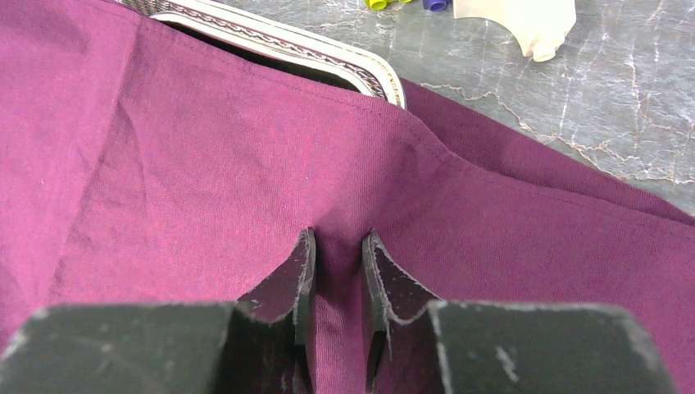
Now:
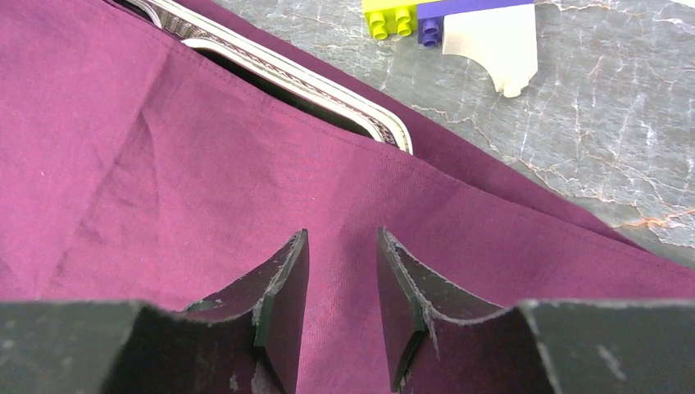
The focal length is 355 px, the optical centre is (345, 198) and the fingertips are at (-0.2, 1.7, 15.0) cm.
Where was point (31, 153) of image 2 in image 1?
[34, 161]
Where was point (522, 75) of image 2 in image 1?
[556, 31]
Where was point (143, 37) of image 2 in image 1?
[115, 21]
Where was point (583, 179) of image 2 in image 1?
[646, 156]
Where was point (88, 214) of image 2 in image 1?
[79, 219]
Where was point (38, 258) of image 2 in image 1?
[37, 268]
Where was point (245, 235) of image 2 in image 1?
[233, 227]
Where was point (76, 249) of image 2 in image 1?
[71, 257]
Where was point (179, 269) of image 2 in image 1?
[172, 271]
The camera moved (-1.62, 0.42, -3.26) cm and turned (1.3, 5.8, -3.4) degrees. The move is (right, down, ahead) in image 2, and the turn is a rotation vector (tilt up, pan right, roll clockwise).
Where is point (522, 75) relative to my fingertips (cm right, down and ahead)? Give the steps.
Same point in image 1: (556, 31)
Lens distortion: small, but the shift is too small to rely on once the turn is undone
Estimated depth ≈ 19.7 cm
Right of the camera = (x − centre x) × depth ÷ focal length = (522 − 345) × 19.7 ÷ 355 = 9.8 cm
Down from the camera = (y − centre y) × depth ÷ focal length = (75 − 198) × 19.7 ÷ 355 = -6.8 cm
Offset = (right, down, depth) − fingertips = (9.8, -6.8, 19.7) − (-0.2, 1.7, 15.0) = (10.0, -8.5, 4.7) cm
Would closing now pinch that exact spot? no
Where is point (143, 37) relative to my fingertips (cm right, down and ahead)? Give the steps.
Same point in image 1: (115, 21)
Lens distortion: small
Corrected for the turn = (115, 21) rotated by (-1.3, -5.8, 3.4) degrees = (75, 3)
Parallax in x = 75 − 143 = -68 px
Pixels from centre = 75 − 345 = -270 px
Depth = (focal length × move right − pixels from centre × move ahead) ÷ parallax = (355 × (-1.62) − (-270) × (-3.26)) ÷ (-68) = (-575.1 − 880.2) ÷ (-68) = -1455.3 ÷ (-68) = 21.4 cm
Right of the camera ≈ -12.3 cm
Down from the camera ≈ -9.8 cm
Offset = (right, down, depth) − fingertips = (-12.3, -9.8, 21.4) − (-0.2, 1.7, 15.0) = (-12.1, -11.5, 6.4) cm
Would closing now pinch that exact spot? no
